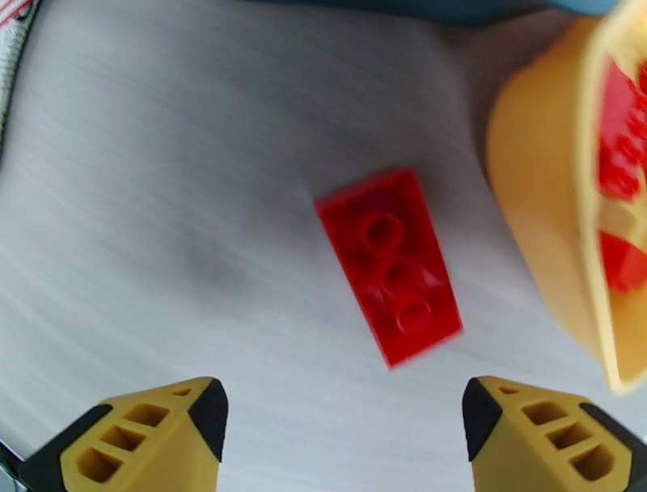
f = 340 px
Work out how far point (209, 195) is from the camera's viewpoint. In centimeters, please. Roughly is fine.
About 11cm
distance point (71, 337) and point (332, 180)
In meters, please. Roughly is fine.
About 0.14m
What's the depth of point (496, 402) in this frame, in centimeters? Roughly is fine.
About 7cm
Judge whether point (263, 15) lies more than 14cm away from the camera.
No
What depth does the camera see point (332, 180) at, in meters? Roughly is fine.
About 0.12m
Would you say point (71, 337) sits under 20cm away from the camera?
Yes
